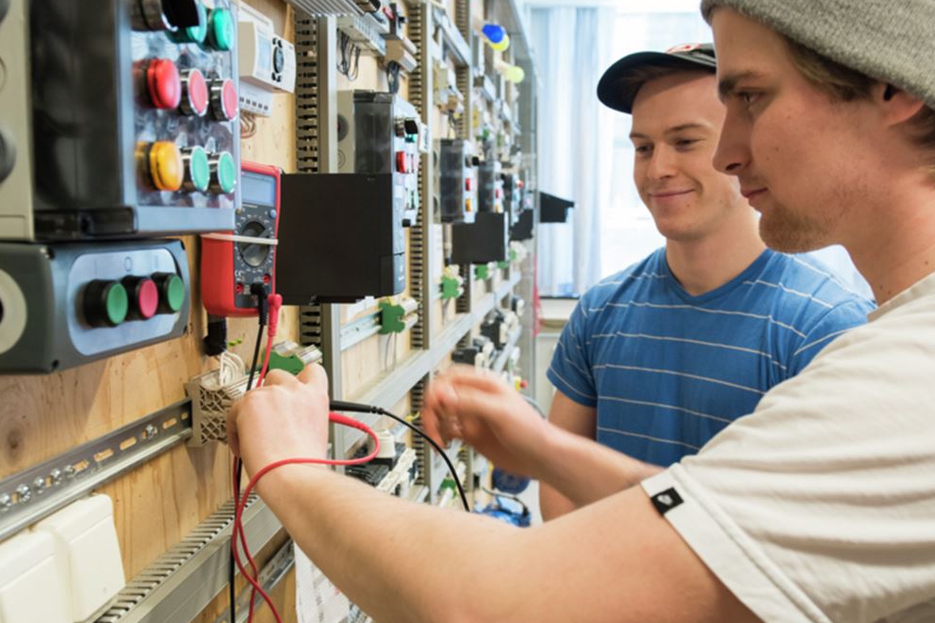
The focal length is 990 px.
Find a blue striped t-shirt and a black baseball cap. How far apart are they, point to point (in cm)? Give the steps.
Blue striped t-shirt: at (695, 355), depth ≈ 133.9 cm
Black baseball cap: at (668, 59), depth ≈ 137.5 cm
Gap across the image ≈ 41.0 cm
Depth gap = 137.5 - 133.9 = 3.6 cm
Total distance = √(gap across the image² + depth gap²) = √(41.0² + 3.6²) = 41.2 cm
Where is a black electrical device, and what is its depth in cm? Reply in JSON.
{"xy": [86, 78], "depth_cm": 67.7}
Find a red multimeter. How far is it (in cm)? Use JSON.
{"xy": [244, 246], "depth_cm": 103.4}
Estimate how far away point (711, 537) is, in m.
0.65
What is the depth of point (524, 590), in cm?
67.4
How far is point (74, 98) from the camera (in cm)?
67.9
